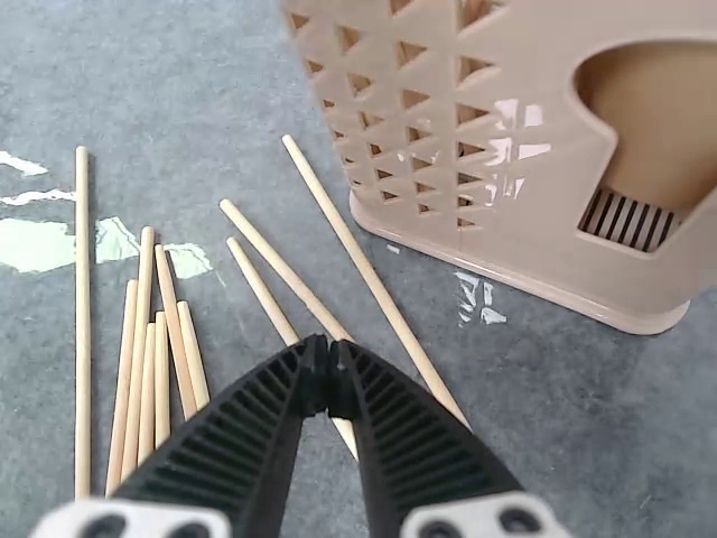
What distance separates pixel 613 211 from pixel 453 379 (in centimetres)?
8.8

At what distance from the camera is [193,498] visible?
0.08 m

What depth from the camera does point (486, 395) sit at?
19.5cm

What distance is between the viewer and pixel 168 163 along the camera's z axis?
0.26m

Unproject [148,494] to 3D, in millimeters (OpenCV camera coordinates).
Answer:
(-35, 35, 79)

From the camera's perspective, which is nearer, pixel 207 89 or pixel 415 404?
pixel 415 404

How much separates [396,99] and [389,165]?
3.7cm

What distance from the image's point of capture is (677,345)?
191 millimetres

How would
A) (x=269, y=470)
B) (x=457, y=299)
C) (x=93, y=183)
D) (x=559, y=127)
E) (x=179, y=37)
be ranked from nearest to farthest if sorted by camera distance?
(x=269, y=470) → (x=559, y=127) → (x=457, y=299) → (x=93, y=183) → (x=179, y=37)

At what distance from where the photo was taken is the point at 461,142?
14.0 centimetres

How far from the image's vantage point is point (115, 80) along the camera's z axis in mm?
290

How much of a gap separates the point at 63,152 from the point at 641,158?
280 millimetres

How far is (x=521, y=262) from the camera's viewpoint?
0.19 meters

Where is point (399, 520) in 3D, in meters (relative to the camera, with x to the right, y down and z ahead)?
(0.004, 0.038, 0.076)

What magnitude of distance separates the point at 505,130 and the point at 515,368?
0.342 feet

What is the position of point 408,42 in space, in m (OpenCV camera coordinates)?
(0.009, -0.051, 0.114)

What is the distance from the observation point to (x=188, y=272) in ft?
0.77

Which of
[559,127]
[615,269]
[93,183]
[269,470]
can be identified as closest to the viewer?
[269,470]

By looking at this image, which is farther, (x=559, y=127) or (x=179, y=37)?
(x=179, y=37)

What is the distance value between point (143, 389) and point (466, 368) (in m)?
0.13

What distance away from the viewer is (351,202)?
229 millimetres

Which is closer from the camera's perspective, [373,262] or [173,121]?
[373,262]
